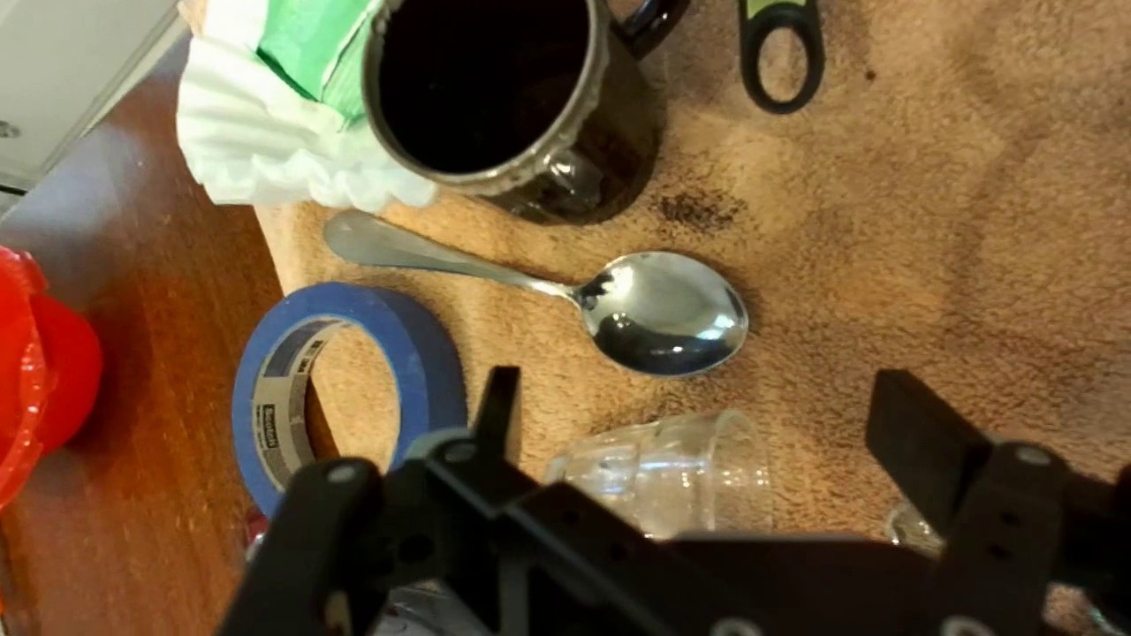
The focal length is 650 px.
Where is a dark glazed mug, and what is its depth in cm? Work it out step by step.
Pixel: (508, 91)
Edges: (368, 112), (656, 112)
Size in the image = 656 − 368 = 288 px
Physical size ≈ 9.7 cm
Distance from the camera = focal length × physical size ÷ size in the image = 650 × 9.7 ÷ 288 = 21.9 cm
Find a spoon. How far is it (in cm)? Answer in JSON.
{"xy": [661, 307], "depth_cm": 22.2}
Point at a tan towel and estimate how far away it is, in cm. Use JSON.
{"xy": [905, 215], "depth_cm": 20.9}
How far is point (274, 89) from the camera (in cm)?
29.6
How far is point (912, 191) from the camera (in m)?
0.209
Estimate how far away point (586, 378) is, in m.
0.246
